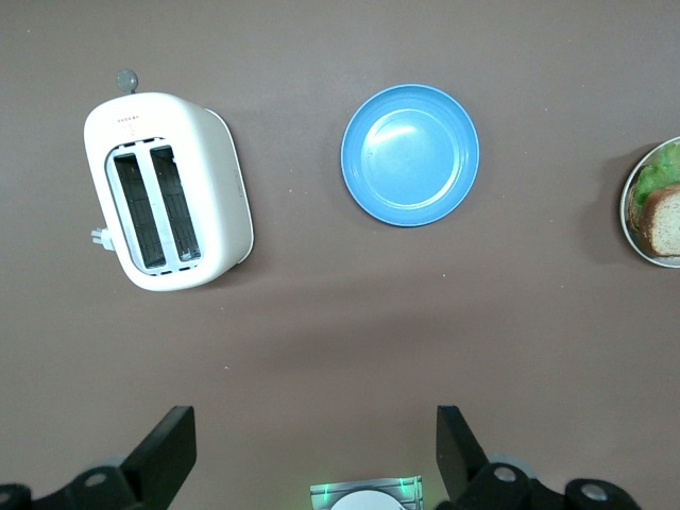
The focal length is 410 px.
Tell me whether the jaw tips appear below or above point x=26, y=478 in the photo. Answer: above
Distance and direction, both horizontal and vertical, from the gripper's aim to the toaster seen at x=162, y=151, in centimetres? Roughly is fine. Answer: 20 cm left and 16 cm up
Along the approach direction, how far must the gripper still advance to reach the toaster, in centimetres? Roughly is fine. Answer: 32 cm
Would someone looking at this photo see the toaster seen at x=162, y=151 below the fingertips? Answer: no
